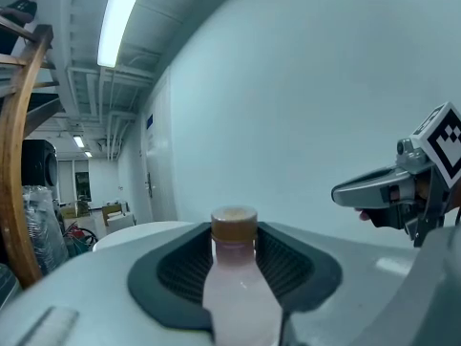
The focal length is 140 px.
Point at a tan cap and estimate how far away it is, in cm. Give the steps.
Location: (234, 224)
Edges: (210, 222), (257, 225)
Size in pixels = √((257 − 210)² + (225 − 222)²) = 47 px
Physical size ≈ 3.0 cm
Depth = focal length × physical size ÷ size in pixels = 140 × 3.0 ÷ 47 = 8.9 cm
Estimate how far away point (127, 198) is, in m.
3.402
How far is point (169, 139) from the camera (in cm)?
115.4
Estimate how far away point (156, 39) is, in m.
1.196
